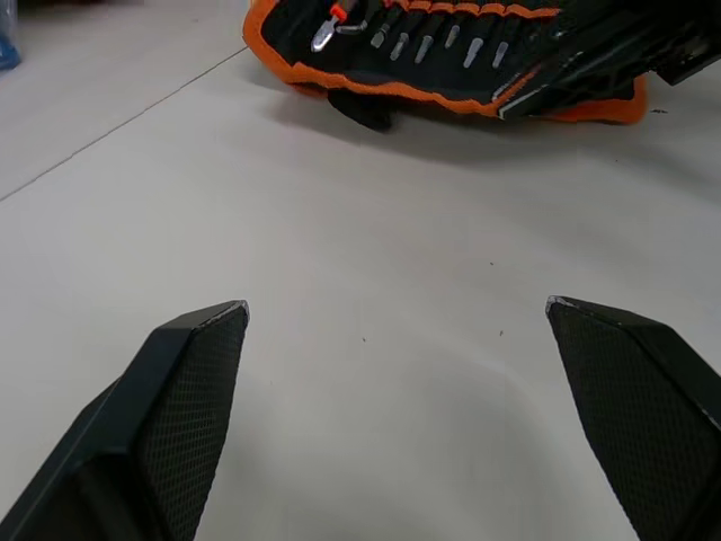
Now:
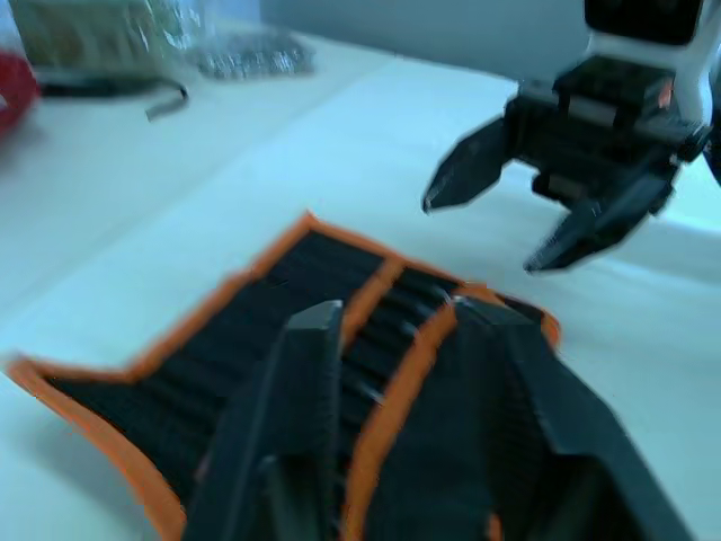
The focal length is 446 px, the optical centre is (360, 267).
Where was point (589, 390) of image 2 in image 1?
on the gripper
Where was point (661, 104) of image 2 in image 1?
out of view
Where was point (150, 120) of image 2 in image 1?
out of view
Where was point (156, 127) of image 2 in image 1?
out of view
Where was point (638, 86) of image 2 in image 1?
out of view
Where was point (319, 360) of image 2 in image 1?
on the gripper
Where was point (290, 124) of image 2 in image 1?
out of view
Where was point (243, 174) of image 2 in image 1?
out of view
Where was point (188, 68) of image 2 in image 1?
out of view
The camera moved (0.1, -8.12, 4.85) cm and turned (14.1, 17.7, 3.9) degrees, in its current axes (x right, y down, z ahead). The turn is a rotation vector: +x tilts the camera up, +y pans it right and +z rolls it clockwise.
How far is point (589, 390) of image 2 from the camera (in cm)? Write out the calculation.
Same point in image 1: it moves with the camera, so can't triangulate
Depth by eye ≈ 6.4 cm
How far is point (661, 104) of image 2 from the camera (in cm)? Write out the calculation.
Same point in image 1: out of view, so can't triangulate
Depth by eye ≈ 18.4 cm
